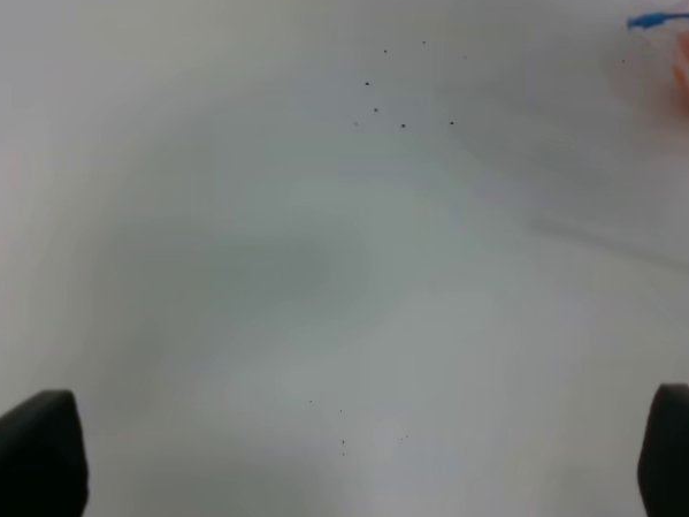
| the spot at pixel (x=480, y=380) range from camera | 38.3 cm |
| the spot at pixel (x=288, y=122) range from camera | 47.7 cm |
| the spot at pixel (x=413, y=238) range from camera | 43.1 cm |
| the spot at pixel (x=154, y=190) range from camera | 44.3 cm |
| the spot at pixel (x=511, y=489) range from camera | 35.2 cm |
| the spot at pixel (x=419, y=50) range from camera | 51.8 cm |
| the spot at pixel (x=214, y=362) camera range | 38.3 cm |
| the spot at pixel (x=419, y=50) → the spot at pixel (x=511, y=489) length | 31.8 cm |
